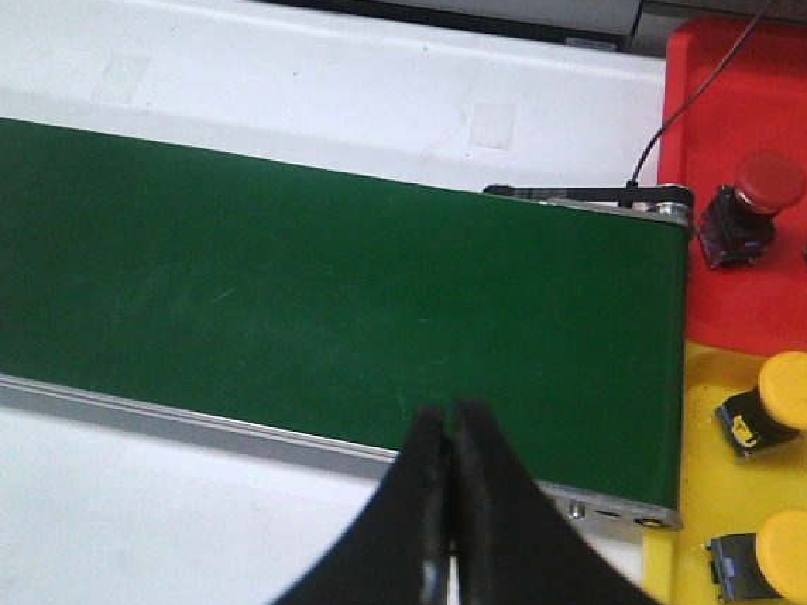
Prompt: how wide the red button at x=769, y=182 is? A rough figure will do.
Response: around 0.04 m

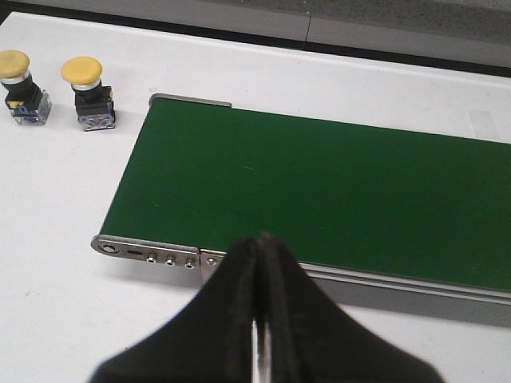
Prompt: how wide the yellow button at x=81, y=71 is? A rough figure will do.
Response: around 0.04 m

